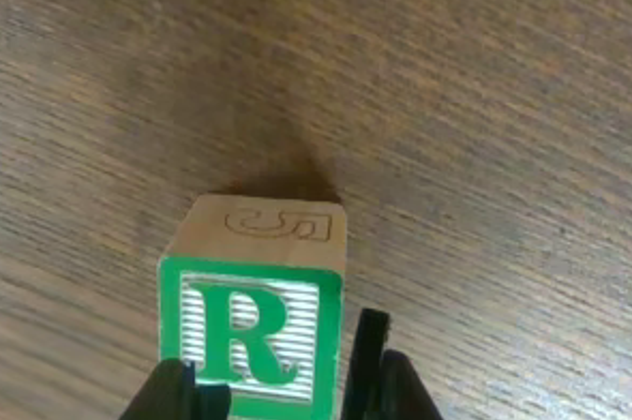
> For my lab report, what is the width of the block at pixel 253,262?
[a] 1.1 cm
[b] 1.8 cm
[c] 2.9 cm
[c]
